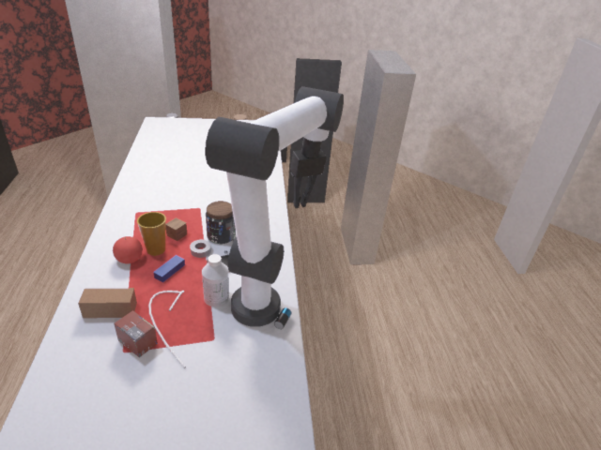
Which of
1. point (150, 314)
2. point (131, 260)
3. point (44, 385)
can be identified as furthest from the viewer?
point (131, 260)

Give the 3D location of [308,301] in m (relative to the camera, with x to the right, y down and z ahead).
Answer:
(0.043, 0.408, 2.407)

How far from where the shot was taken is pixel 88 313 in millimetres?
1073

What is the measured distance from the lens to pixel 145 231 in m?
1.218

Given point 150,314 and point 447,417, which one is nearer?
point 150,314

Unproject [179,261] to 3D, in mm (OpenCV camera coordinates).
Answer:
(-331, 99, 1237)

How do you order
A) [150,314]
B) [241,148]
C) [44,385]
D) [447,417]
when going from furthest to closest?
[447,417] > [150,314] > [44,385] > [241,148]

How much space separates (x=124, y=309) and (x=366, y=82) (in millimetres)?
1722

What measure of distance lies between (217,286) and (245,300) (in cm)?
7.8

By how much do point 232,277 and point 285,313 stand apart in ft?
0.688

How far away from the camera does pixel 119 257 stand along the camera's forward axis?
1205 millimetres

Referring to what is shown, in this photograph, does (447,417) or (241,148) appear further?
(447,417)

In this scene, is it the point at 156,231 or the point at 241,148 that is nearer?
the point at 241,148

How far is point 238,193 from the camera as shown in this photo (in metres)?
0.841

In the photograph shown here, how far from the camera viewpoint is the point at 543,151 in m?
2.480

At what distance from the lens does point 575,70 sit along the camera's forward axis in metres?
2.239

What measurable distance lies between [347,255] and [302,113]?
1842 mm

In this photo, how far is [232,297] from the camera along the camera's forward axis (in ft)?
3.689

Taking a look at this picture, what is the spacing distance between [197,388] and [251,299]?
231 millimetres

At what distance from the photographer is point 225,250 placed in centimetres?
131.3

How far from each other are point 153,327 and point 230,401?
237mm

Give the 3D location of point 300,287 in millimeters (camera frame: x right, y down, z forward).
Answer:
(-3, 344, 2489)

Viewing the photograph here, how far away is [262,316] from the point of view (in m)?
1.081
